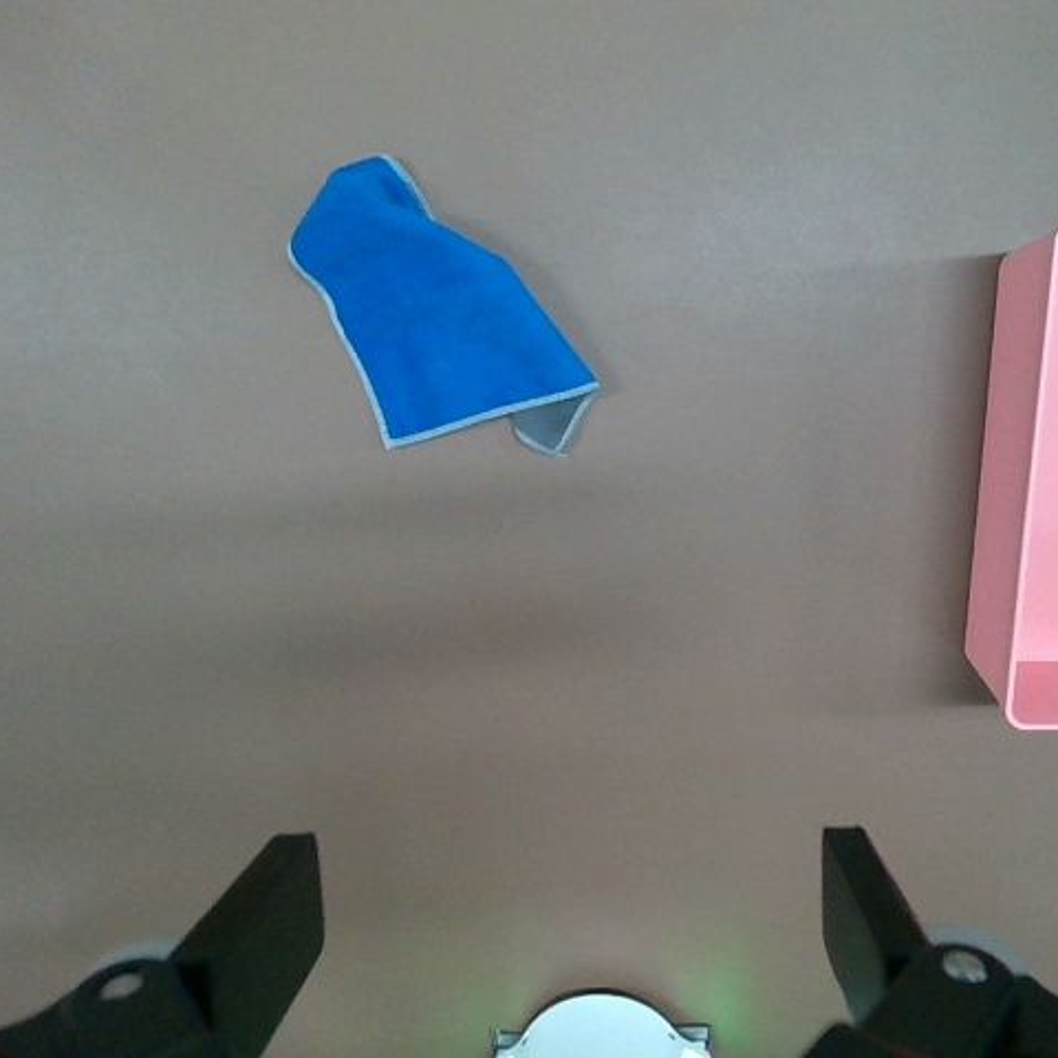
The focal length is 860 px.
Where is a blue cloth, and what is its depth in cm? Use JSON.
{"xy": [430, 309], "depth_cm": 59.6}
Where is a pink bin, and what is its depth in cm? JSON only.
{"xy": [990, 483], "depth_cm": 59.7}
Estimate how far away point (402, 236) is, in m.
0.577
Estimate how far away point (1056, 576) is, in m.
0.637
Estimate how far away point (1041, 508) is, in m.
0.627
